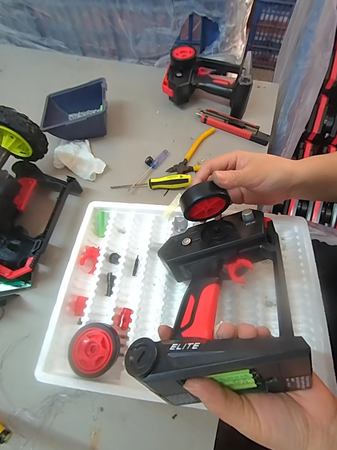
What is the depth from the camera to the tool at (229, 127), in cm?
46.6
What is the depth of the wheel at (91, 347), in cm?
26.4
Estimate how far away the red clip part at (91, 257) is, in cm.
33.7
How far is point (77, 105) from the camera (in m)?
0.436
